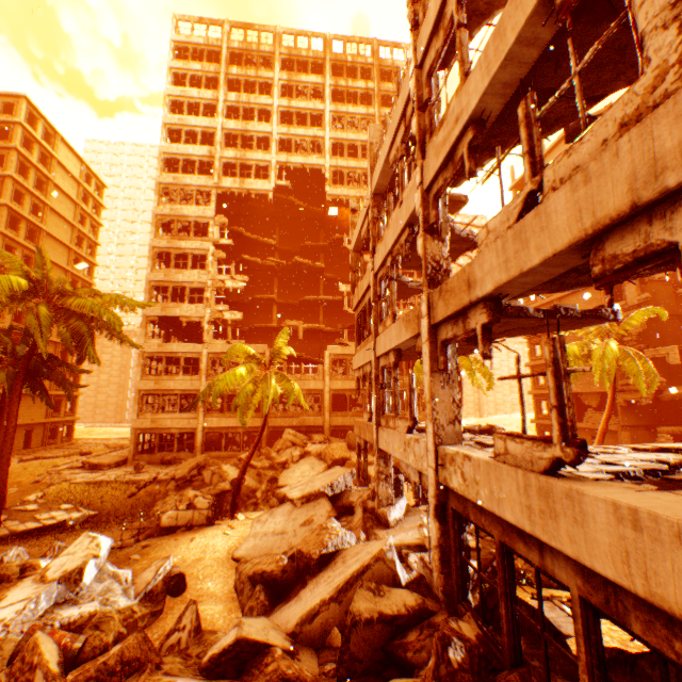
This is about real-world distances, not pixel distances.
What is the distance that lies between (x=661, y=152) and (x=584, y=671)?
15.2 feet

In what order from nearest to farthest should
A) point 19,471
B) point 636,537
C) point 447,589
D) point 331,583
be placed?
1. point 636,537
2. point 447,589
3. point 331,583
4. point 19,471

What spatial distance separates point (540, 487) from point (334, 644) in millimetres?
4988

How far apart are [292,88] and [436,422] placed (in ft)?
130

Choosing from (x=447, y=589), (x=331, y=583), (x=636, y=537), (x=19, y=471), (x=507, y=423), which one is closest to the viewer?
(x=636, y=537)

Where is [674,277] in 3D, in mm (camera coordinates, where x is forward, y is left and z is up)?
(36812, -35950, 6845)

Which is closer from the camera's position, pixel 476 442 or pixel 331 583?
pixel 331 583

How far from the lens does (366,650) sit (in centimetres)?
538

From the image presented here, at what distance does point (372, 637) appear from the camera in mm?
5434

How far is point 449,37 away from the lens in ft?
22.5

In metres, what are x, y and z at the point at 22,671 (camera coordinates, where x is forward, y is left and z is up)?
(4.62, 4.31, -4.49)

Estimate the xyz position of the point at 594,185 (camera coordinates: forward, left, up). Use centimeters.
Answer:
(312, -231, 142)

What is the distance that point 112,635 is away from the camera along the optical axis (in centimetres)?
656

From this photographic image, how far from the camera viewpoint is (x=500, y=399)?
7781cm

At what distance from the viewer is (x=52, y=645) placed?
4891 mm

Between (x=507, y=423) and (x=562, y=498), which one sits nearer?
(x=562, y=498)

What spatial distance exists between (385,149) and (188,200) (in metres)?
28.6

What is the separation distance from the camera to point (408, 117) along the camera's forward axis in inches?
352

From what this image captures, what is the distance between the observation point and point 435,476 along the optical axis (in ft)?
21.2

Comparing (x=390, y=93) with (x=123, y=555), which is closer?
(x=123, y=555)

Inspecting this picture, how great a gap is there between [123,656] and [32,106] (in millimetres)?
52167

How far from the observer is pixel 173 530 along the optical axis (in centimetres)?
1309

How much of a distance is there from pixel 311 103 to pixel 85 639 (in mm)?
39492
